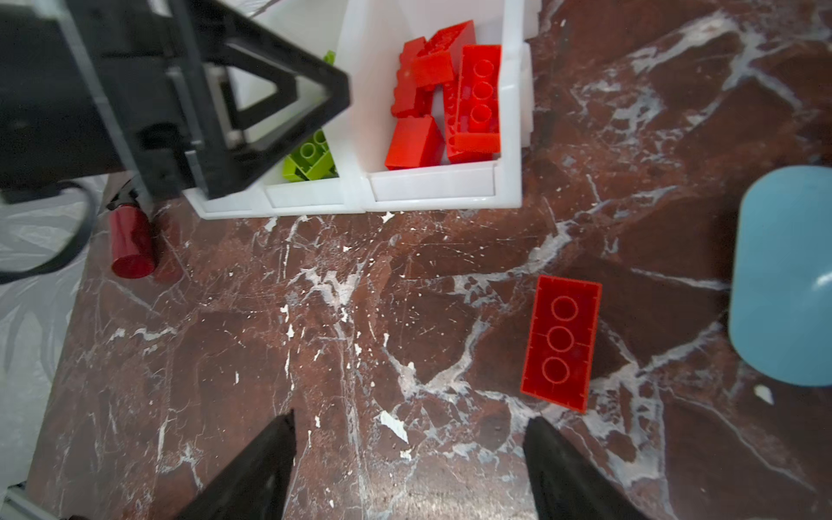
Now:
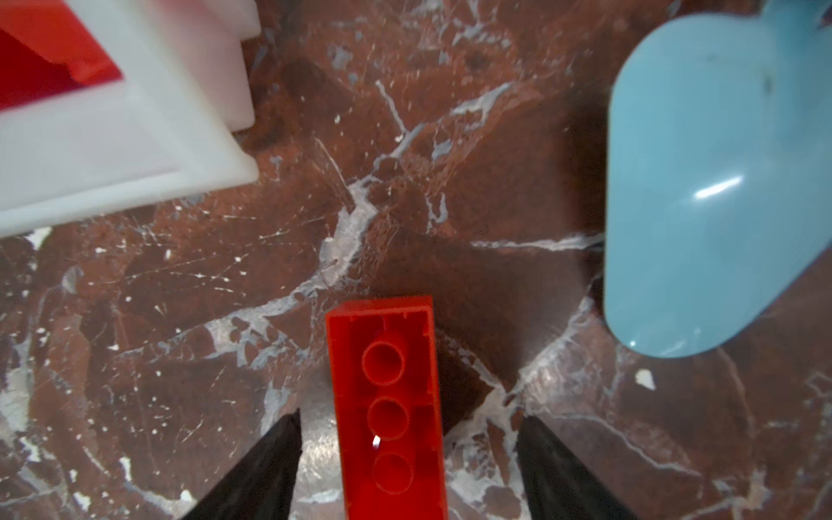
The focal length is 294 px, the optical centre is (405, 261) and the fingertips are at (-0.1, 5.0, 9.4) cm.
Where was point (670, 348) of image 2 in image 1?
[791, 374]
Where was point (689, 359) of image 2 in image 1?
[809, 390]
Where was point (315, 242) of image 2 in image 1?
[528, 248]
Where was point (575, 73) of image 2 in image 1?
[726, 186]
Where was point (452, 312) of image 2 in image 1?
[608, 306]
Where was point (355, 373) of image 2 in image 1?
[546, 309]
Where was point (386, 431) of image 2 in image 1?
[557, 345]
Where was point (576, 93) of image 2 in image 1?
[726, 197]
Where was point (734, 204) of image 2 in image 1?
out of view
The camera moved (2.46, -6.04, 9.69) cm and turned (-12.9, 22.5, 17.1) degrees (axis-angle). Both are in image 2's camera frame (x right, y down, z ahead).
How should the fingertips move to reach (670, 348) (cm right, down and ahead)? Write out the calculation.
Match in image 1: (791, 374)
Lens distortion: small
Corrected for the turn = (791, 374) rotated by (12.9, -22.5, -17.1) degrees = (576, 215)
Disparity in y = 215 - 348 = -133 px
Pixels from centre = 215 - 261 = -46 px
Depth = (focal length * move down - pixels from centre * move ahead) / disparity = (294 * (-6.04) - (-46) * 9.69) / (-133) = (-1775.76 - (-445.74)) / (-133) = -1330.02 / (-133) = 10.0 cm
Right of the camera ≈ 9.1 cm
Down from the camera ≈ 2.8 cm
From the fingertips = (right, down, depth) - fingertips = (9.1, 2.8, 10.0) - (-0.1, 5.0, 9.4) = (9.2, -2.2, 0.6) cm
Between the fingers? no
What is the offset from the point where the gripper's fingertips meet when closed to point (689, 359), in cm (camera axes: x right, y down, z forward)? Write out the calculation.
Match in image 1: (809, 390)
Lens distortion: small
Corrected for the turn = (809, 390) rotated by (12.9, -22.5, -17.1) degrees = (585, 222)
Disparity in y = 222 - 359 = -137 px
Pixels from centre = 222 - 261 = -39 px
Depth = (focal length * move down - pixels from centre * move ahead) / disparity = (294 * (-6.04) - (-39) * 9.69) / (-137) = (-1775.76 - (-377.91)) / (-137) = -1397.85 / (-137) = 10.2 cm
Right of the camera ≈ 9.9 cm
Down from the camera ≈ 3.2 cm
From the fingertips = (right, down, depth) - fingertips = (9.9, 3.2, 10.2) - (-0.1, 5.0, 9.4) = (10.0, -1.8, 0.8) cm
Between the fingers? no
